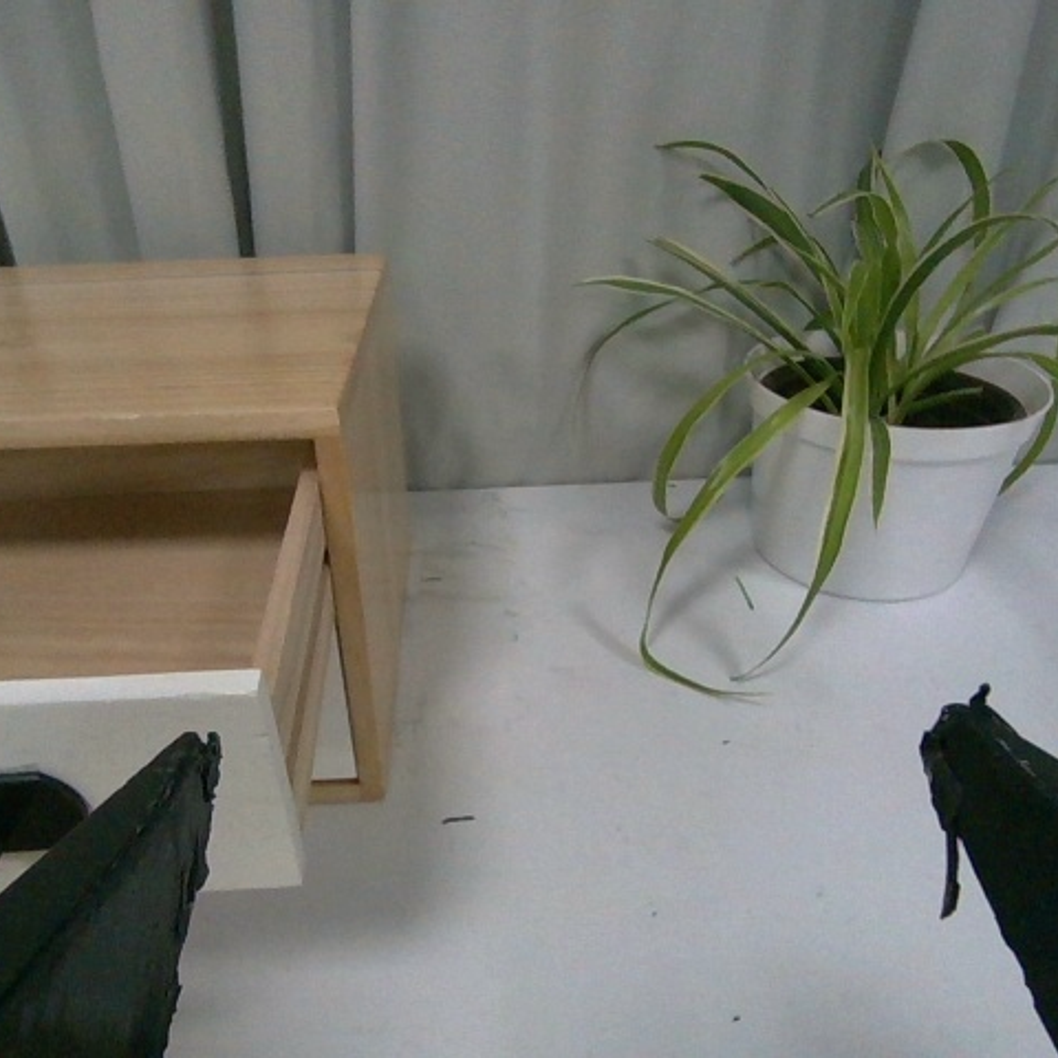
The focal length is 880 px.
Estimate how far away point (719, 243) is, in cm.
62.2
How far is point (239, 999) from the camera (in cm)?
35.3
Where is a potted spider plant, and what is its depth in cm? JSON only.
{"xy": [882, 452], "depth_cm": 47.5}
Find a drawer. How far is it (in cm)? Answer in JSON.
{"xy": [62, 611], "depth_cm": 38.0}
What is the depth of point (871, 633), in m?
0.545
